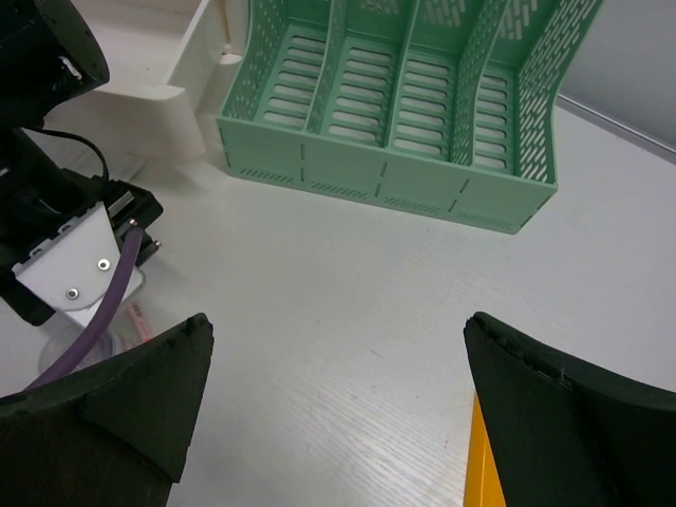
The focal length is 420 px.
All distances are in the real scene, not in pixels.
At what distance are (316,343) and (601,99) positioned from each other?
1.688 ft

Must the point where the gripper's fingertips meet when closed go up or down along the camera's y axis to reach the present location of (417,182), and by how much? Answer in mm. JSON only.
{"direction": "up", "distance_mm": 95}

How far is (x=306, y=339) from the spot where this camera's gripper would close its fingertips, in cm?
24.2

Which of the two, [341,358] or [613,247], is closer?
[341,358]

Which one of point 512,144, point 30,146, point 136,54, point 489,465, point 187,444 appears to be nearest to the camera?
point 187,444

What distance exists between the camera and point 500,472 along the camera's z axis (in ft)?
0.39

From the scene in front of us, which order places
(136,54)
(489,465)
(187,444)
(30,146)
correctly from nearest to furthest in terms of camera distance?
(187,444)
(30,146)
(489,465)
(136,54)

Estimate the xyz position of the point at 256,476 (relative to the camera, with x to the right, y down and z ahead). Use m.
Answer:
(-0.070, 0.177, 0.331)

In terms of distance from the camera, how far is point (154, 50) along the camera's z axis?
0.42 meters

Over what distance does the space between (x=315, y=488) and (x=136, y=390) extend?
0.940 ft

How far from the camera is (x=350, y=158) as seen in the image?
390 millimetres

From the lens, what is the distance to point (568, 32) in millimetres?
414

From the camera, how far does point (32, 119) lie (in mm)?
211

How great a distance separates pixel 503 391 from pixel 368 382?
27.0 centimetres

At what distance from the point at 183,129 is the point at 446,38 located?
35.6cm

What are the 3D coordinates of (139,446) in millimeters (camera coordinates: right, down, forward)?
(-47, 44, 94)

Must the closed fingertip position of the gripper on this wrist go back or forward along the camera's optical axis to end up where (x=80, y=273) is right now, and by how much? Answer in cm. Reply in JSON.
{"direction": "forward", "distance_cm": 6.6}

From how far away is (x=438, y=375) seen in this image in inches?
14.95

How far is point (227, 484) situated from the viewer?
1.072 ft

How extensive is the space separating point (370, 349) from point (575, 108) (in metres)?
0.43

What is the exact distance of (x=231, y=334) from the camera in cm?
37.8

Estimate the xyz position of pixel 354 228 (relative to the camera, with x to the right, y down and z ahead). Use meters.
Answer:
(0.012, -0.029, 0.438)

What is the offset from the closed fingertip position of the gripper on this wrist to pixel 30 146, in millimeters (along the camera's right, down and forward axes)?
(-174, -85, 82)

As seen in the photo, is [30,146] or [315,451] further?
[315,451]

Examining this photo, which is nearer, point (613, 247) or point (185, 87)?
point (185, 87)

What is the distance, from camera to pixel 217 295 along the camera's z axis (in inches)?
15.48

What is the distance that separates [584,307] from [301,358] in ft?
0.96
